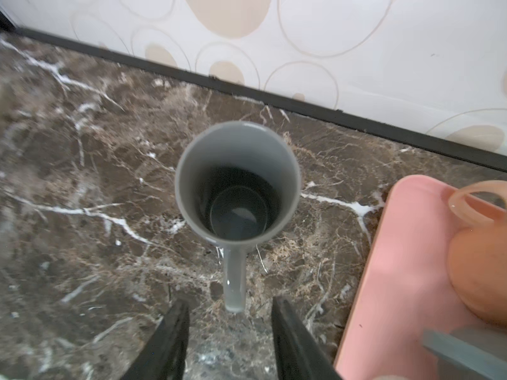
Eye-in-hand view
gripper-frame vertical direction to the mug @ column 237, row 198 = down
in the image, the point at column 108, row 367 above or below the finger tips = below
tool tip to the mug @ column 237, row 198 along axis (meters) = 0.151
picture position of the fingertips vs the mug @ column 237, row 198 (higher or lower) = lower
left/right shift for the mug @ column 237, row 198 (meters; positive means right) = 0.011
